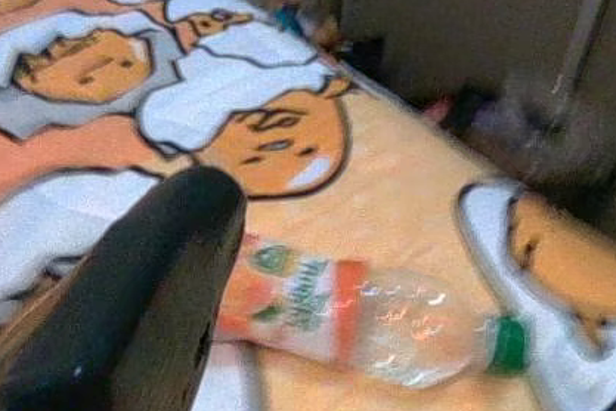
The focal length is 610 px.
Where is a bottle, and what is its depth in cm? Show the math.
Location: (395, 324)
Edges: (363, 371), (390, 269)
Span in pixels = √((390 − 363)² + (371 − 269)²) = 106 px
True span ≈ 4.8 cm
Depth = focal length × true span / span in pixels = 610 × 4.8 / 106 = 27.6 cm
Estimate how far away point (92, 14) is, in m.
0.558
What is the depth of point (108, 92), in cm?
45.4
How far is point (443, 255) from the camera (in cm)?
36.1
